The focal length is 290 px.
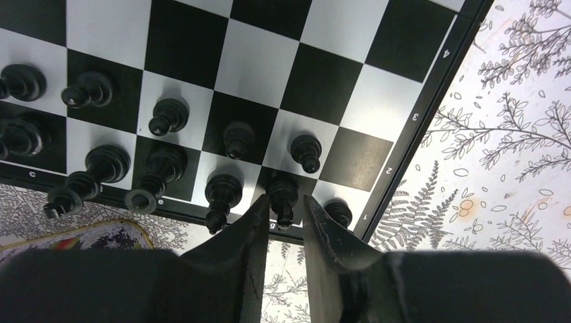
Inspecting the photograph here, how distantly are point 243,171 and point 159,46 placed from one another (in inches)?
2.73

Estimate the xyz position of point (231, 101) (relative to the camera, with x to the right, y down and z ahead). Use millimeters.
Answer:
(-27, -30, 138)

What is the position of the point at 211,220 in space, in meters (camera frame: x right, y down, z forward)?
(-0.035, 0.025, 0.133)

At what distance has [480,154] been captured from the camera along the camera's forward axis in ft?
0.59

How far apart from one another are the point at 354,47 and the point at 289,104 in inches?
1.54

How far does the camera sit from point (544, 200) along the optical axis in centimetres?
19.8

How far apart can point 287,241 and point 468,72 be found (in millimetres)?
139

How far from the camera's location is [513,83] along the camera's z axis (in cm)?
16.1

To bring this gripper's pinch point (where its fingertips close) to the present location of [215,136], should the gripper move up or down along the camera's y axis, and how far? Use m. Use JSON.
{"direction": "up", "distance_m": 0.032}

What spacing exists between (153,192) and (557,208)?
25.8 centimetres

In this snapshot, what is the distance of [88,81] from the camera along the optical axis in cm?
12.3

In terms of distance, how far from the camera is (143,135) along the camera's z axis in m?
0.14

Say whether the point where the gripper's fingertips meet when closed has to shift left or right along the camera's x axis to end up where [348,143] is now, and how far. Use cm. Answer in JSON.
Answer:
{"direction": "right", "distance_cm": 3.2}

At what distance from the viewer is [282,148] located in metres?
0.15

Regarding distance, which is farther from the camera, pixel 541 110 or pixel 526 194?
pixel 526 194

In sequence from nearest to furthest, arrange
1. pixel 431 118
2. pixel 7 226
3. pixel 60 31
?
pixel 60 31 → pixel 431 118 → pixel 7 226

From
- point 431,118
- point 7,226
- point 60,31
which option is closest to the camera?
point 60,31

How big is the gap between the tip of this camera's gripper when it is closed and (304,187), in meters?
0.02

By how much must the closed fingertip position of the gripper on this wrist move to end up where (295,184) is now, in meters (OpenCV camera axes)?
(0.005, -0.008, 0.010)

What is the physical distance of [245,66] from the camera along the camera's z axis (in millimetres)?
132

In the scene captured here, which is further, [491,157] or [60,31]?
[491,157]

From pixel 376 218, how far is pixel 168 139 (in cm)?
12.5

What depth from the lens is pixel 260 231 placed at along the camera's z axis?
4.04 inches

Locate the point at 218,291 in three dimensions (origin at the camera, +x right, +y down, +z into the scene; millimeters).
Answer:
(-12, 22, 50)

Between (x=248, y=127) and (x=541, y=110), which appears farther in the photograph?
(x=541, y=110)

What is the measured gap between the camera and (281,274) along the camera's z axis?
21.0 cm

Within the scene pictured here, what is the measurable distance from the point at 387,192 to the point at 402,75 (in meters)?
0.07
